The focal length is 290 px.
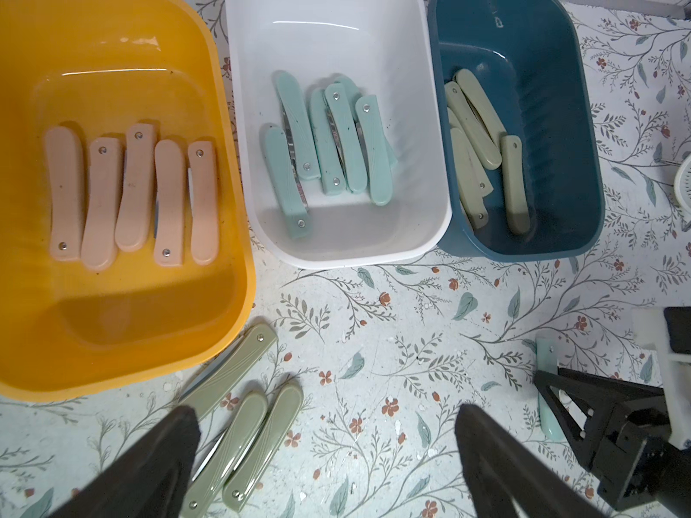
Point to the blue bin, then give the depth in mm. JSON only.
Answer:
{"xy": [568, 134], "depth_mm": 296}

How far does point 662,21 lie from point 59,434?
31.30 inches

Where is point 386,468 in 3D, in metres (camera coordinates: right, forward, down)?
(0.036, 0.264, 0.177)

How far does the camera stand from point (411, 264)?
0.288m

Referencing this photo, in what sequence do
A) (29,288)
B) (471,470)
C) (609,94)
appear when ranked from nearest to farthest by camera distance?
1. (471,470)
2. (29,288)
3. (609,94)

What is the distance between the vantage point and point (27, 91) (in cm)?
21.8

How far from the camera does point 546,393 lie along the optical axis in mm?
294

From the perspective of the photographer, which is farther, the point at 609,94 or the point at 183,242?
the point at 609,94

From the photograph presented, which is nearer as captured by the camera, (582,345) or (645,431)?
(645,431)

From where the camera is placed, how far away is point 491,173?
0.321 metres

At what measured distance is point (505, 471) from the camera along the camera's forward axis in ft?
0.236

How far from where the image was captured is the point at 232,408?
9.44 inches

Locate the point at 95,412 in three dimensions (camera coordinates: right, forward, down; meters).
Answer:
(-0.191, 0.214, 0.110)

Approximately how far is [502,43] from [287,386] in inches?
15.73

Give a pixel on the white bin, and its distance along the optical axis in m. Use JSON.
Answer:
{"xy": [344, 35], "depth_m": 0.281}

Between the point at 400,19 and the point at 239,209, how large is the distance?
8.43 inches

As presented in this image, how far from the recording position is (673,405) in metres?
0.200

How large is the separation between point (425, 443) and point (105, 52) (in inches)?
16.52

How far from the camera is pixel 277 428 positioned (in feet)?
0.791
